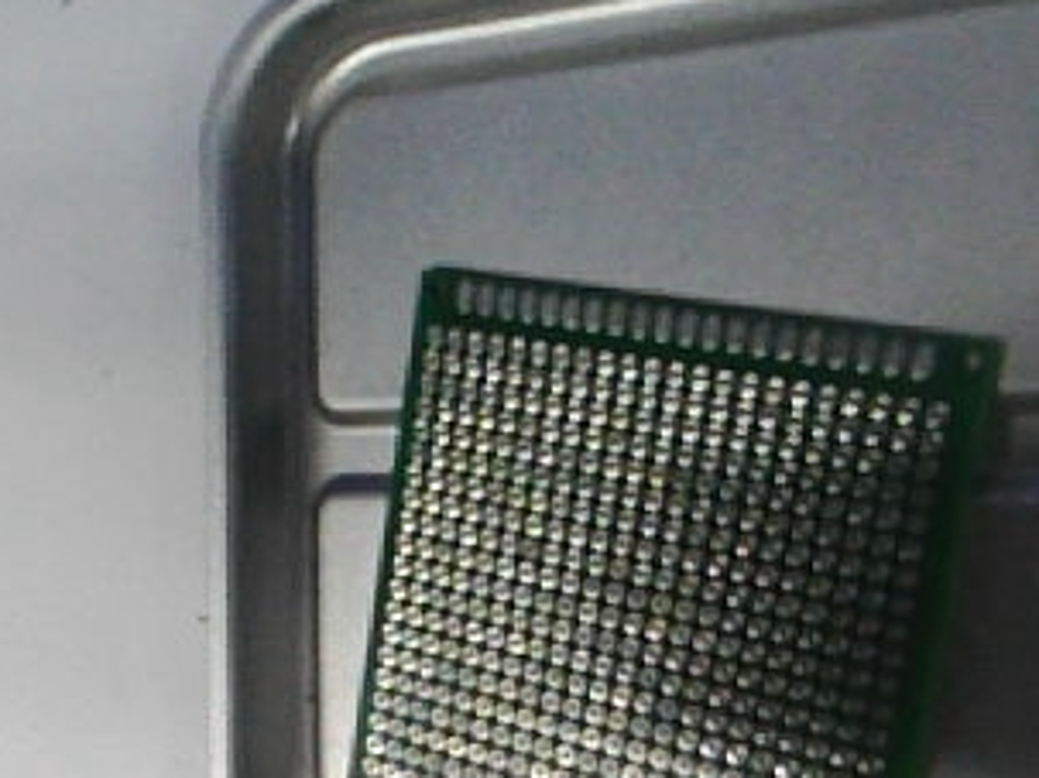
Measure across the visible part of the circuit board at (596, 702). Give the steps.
Actual span ~ 5.9 cm
Endpoints: (373, 664), (927, 760)
Span in pixels = sqrt((927 - 373)**2 + (760 - 664)**2) = 562 px
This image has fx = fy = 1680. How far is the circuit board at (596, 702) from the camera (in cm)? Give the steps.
Distance = focal length * actual span / span in pixels = 1680 * 5.9 / 562 = 17.6 cm
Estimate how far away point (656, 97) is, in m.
0.169
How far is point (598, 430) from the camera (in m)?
0.172
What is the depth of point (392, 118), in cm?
18.5
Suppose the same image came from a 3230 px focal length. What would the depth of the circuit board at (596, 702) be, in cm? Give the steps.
Distance = focal length * actual span / span in pixels = 3230 * 5.9 / 562 = 33.9 cm
